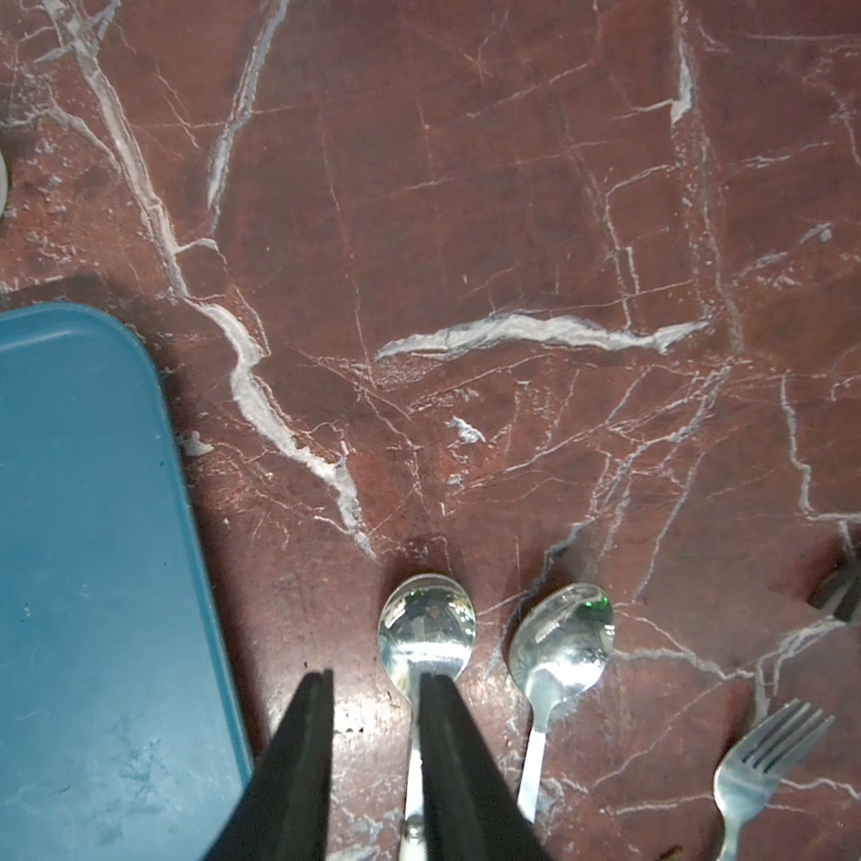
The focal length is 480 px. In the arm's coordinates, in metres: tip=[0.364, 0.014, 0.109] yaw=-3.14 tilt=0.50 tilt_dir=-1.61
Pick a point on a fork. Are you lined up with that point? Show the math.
Fork: pixel (778, 742)
Where the gripper would land: (370, 572)
Error right in the picture ≈ 0.162 m
Error up in the picture ≈ -0.061 m
Picture right, in the arm's axes = (cos(yaw), sin(yaw)) = (cos(-3.14), sin(-3.14)) = (-1.000, -0.002)
Picture up, in the arm's axes = (-sin(yaw), cos(yaw)) = (0.002, -1.000)
Move = error right · picture right + error up · picture up = 0.162 · (-1.000, -0.002) + (-0.061) · (0.002, -1.000) = (-0.162, 0.061) m
New position = tip + move = (0.364, 0.014) + (-0.162, 0.061) = (0.202, 0.075) m
Distance to move = √((-0.162)² + 0.061²) = 0.173 m
Lined up (within 0.02 m)? 0.173 ≥ 0.02, so no
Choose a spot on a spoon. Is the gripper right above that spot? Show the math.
Spoon: pixel (429, 611)
Where the gripper would land: (370, 572)
Error right in the picture ≈ 0.020 m
Error up in the picture ≈ -0.006 m
Picture right, in the arm's axes = (cos(yaw), sin(yaw)) = (cos(-3.14), sin(-3.14)) = (-1.000, -0.002)
Picture up, in the arm's axes = (-sin(yaw), cos(yaw)) = (0.002, -1.000)
Move = error right · picture right + error up · picture up = 0.020 · (-1.000, -0.002) + (-0.006) · (0.002, -1.000) = (-0.020, 0.006) m
New position = tip + move = (0.364, 0.014) + (-0.020, 0.006) = (0.344, 0.020) m
Distance to move = √((-0.020)² + 0.006²) = 0.021 m
Lined up (within 0.02 m)? 0.021 ≥ 0.02, so no
